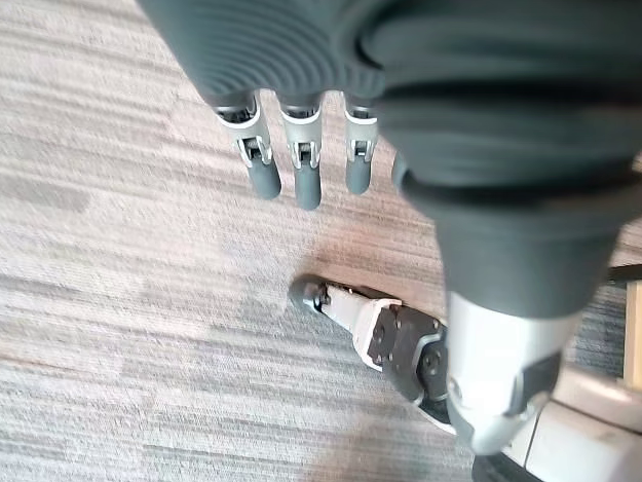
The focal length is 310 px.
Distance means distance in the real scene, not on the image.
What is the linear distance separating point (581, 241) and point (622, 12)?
0.030 meters

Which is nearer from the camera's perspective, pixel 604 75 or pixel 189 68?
pixel 604 75

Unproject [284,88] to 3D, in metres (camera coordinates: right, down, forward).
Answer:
(-0.010, -0.040, 0.083)

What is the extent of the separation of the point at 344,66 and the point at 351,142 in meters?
0.090

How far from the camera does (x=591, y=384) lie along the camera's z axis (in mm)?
110

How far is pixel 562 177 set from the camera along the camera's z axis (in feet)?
0.152

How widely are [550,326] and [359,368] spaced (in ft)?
1.563

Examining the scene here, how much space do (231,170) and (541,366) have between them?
20.00 inches

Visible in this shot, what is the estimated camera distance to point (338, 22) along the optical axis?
5.6 cm

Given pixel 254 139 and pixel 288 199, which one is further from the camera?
pixel 288 199

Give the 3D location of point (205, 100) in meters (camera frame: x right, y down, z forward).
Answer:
(-0.037, -0.045, 0.101)

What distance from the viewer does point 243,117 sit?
125 millimetres

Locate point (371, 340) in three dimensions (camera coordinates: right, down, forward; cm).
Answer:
(4.8, 9.5, 29.1)

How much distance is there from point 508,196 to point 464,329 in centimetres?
3.0

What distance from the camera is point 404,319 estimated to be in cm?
26.3

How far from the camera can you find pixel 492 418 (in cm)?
6.9

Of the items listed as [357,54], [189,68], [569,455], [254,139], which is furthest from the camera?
[254,139]

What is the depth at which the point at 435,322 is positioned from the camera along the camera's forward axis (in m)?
0.236

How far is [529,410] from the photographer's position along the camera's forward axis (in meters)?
0.067

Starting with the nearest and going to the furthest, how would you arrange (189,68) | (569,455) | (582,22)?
(582,22) → (189,68) → (569,455)

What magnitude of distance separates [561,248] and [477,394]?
0.128 feet

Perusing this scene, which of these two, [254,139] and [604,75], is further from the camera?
[254,139]

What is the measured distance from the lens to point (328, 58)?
67 millimetres
